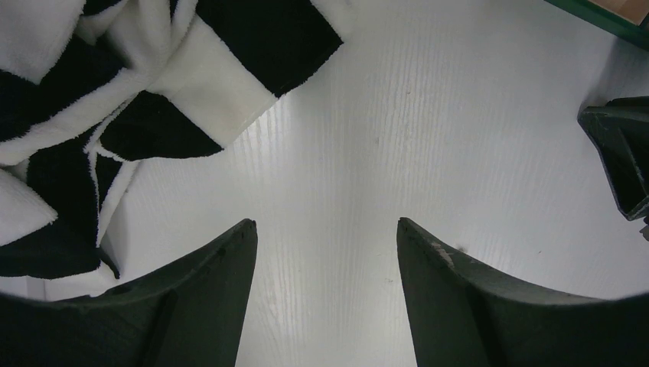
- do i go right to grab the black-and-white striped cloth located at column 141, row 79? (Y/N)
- N.
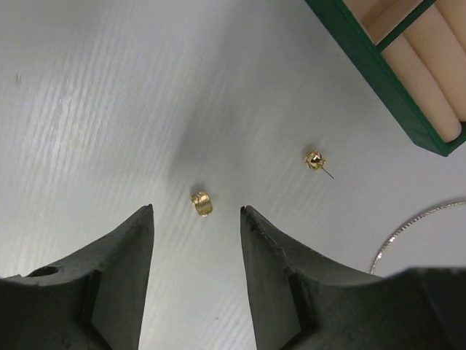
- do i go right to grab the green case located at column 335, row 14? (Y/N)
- Y.
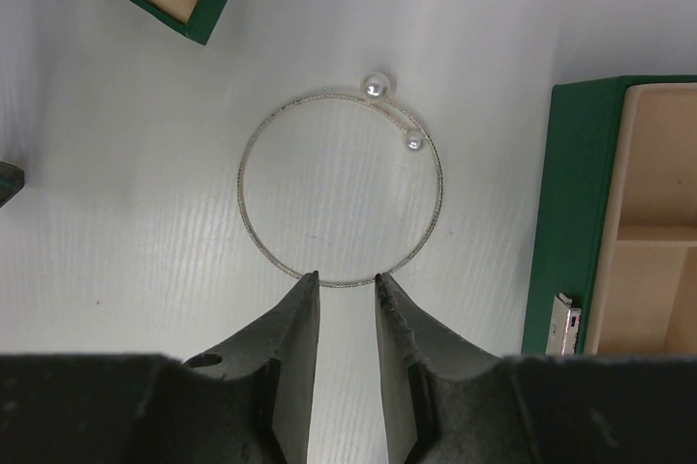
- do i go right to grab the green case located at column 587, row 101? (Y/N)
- Y.
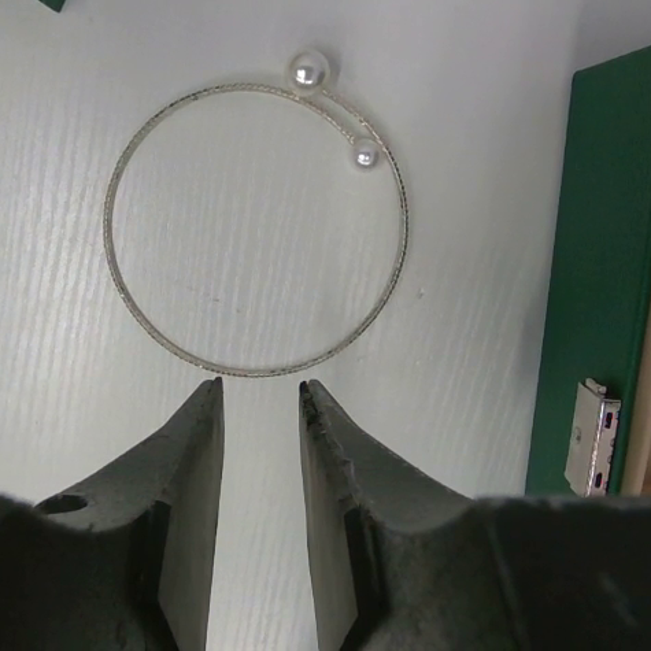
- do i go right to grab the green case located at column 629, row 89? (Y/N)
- Y.
